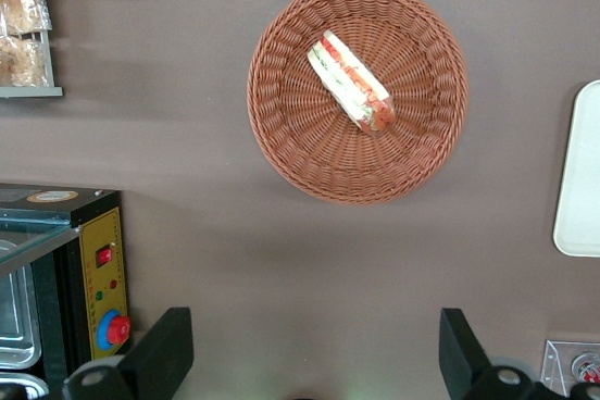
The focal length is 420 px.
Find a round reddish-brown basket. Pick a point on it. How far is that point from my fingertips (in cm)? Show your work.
Where the fingertips would meet: pixel (319, 314), depth ≈ 16.3 cm
Round reddish-brown basket: pixel (294, 147), depth ≈ 61.0 cm
Ahead = object depth − fingertip depth = 61.0 − 16.3 = 44.7 cm
Right of the fingertips ≈ -7.0 cm
Down from the fingertips ≈ -9.9 cm
Distance = √(ahead² + right² + down²) = √(44.7² + (-7.0)² + (-9.9)²) = 46.3 cm
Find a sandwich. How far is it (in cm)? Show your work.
Position in the image: (350, 82)
Edge pixels: (317, 43), (386, 125)
Size in the image = √((386 − 317)² + (125 − 43)²) = 107 px
Actual size ≈ 14.3 cm
Depth = focal length × actual size ÷ size in the image = 420 × 14.3 ÷ 107 = 56.1 cm
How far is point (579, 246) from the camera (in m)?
0.651
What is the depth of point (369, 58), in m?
0.579
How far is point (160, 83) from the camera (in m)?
0.619
